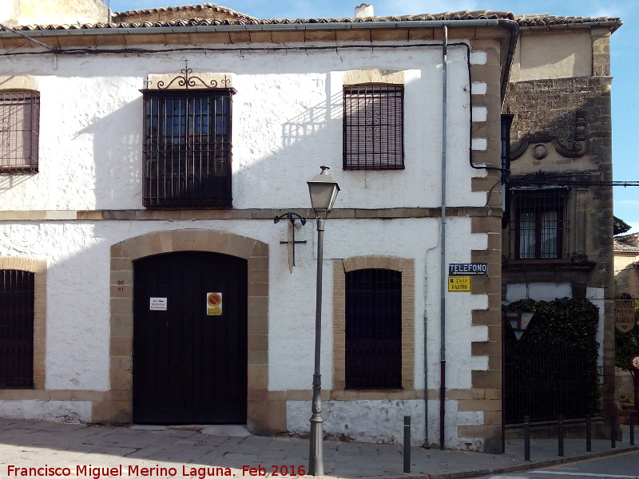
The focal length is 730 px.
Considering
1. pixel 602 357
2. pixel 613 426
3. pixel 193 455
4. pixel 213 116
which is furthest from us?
pixel 602 357

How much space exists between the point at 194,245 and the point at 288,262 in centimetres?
152

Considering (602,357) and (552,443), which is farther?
(602,357)

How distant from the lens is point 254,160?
38.1ft

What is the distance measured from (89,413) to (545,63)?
1321 centimetres

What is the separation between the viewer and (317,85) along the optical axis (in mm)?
11633

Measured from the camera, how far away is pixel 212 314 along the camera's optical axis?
1170 centimetres

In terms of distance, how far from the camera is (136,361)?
11.6 m

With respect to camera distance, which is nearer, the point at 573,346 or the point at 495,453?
the point at 495,453

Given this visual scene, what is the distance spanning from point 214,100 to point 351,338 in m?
4.38

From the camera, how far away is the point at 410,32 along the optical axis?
11.5 meters

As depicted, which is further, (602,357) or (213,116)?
(602,357)

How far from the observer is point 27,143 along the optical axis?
11.9 meters

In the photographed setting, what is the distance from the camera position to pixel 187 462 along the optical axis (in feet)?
31.1

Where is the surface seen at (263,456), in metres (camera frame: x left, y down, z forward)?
(0.76, 2.98, 10.02)

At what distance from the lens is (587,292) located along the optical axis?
17.1 m

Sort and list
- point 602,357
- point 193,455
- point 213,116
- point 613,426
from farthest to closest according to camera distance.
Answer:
point 602,357
point 613,426
point 213,116
point 193,455

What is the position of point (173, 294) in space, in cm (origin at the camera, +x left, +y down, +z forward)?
(235, 90, 1175)

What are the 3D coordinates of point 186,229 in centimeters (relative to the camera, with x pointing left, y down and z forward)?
(211, -16, 1158)

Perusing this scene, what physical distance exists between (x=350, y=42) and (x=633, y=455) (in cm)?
903

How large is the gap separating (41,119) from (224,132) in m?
3.01

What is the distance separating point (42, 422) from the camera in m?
11.4

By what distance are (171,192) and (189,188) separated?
0.30 metres
